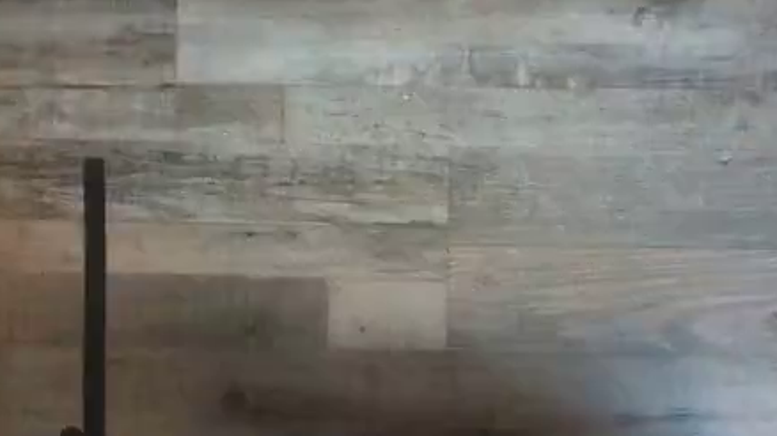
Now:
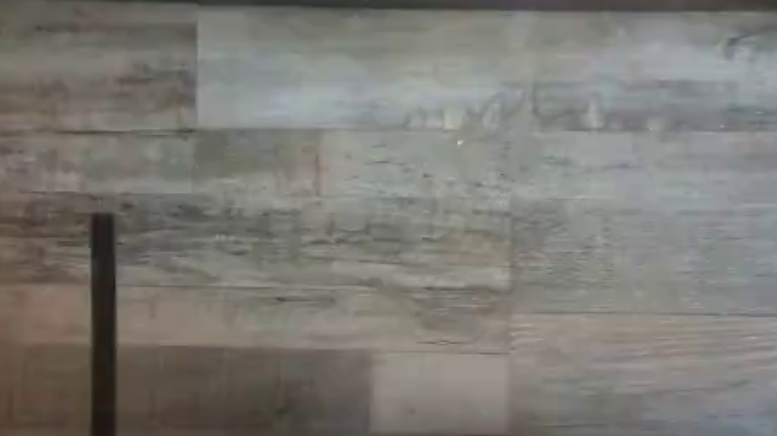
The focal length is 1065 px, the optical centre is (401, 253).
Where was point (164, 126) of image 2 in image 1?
[148, 81]
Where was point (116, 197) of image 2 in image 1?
[106, 143]
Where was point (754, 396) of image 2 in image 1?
[658, 316]
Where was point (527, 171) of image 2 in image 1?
[464, 122]
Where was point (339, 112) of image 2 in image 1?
[301, 70]
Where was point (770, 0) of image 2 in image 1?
out of view
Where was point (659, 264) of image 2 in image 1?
[577, 203]
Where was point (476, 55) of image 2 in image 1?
[420, 22]
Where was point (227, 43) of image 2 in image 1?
[204, 9]
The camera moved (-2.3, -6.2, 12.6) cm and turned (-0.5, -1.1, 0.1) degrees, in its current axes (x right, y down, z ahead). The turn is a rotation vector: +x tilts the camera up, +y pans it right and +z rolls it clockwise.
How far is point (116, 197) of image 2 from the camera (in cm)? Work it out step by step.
Match in image 1: (106, 143)
Lens distortion: small
Corrected for the turn = (106, 143) rotated by (0.5, 1.1, -0.1) degrees = (127, 135)
Parallax in y = 135 - 197 = -62 px
Pixels from centre = 135 - 253 = -118 px
Depth = (focal length × move down - pixels from centre × move ahead) / parallax = (1065 × (-6.2) - (-118) × 12.6) / (-62) = (-6603 - (-1486.8)) / (-62) = -5116.2 / (-62) = 82.5 cm
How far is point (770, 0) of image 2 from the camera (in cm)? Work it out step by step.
Match in image 1: out of view, so can't triangulate
Estimated depth ≈ 80.6 cm
